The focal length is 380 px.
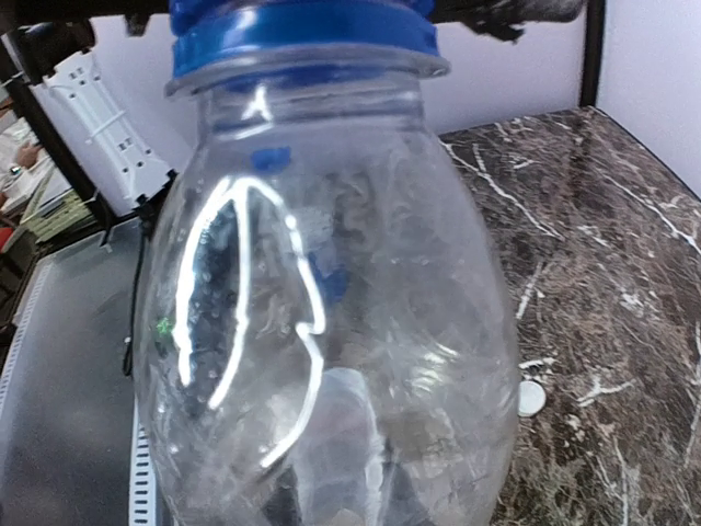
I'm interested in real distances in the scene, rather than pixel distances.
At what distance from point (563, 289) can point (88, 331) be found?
653 millimetres

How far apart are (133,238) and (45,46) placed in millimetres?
395

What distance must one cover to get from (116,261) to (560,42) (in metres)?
0.897

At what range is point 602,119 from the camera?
21.47 inches

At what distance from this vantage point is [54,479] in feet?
1.091

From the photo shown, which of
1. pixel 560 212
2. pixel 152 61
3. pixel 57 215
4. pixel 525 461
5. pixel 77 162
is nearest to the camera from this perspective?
pixel 525 461

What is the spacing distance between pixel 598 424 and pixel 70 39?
0.662 metres

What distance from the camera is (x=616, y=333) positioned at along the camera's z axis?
31.4 centimetres

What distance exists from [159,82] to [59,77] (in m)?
0.228

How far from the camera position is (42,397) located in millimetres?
424

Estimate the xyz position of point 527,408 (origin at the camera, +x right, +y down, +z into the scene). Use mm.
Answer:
(169, 130, 294)

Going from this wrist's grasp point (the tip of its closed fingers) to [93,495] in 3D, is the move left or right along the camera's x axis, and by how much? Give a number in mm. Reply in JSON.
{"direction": "left", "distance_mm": 52}

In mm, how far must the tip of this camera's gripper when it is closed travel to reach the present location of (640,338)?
377

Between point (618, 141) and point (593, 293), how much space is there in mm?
343

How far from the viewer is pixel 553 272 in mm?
382

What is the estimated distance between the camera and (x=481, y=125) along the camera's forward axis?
1.963 feet

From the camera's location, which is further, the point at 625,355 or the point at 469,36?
the point at 469,36

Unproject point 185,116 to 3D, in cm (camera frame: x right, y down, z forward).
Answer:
(-25.5, -24.3, 55.4)

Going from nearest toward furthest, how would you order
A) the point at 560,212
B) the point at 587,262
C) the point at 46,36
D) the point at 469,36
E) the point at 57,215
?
the point at 46,36 → the point at 587,262 → the point at 560,212 → the point at 469,36 → the point at 57,215

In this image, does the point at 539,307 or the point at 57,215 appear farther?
the point at 57,215

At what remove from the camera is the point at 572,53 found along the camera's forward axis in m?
0.545

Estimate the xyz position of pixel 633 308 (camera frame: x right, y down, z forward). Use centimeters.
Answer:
(32.1, 4.9, 32.3)

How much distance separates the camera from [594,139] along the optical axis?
51.4 centimetres

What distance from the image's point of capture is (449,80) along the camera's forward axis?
572 mm

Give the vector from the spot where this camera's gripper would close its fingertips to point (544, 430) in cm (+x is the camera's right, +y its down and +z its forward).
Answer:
(18.3, 9.6, 18.6)

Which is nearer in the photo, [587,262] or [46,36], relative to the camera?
[46,36]

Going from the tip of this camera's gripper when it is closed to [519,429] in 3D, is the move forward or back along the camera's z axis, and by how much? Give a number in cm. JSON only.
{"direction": "forward", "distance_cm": 19.5}
